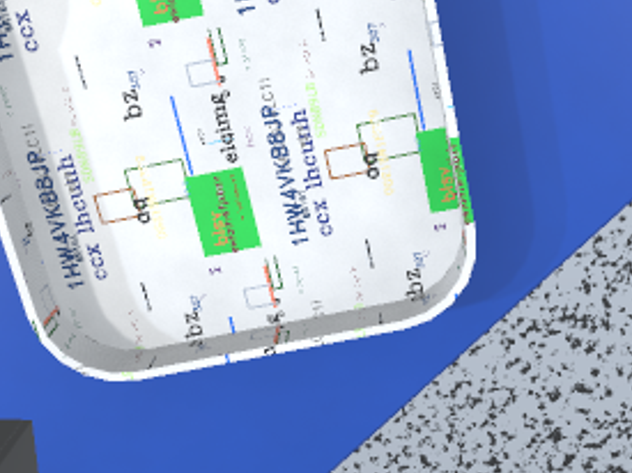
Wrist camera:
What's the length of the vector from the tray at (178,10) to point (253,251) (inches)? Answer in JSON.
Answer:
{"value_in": 4.1}
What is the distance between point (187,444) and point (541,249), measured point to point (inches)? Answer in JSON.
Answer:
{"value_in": 7.3}
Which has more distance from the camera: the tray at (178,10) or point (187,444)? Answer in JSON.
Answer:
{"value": "point (187,444)"}
